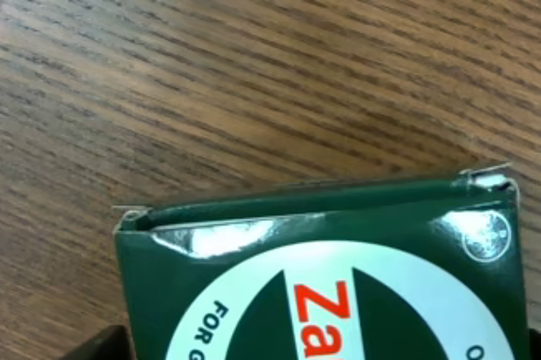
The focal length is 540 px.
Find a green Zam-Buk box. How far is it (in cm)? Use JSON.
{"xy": [326, 297], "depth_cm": 7.7}
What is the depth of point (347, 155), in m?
0.10
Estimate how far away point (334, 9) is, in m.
0.10
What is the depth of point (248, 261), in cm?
7.8
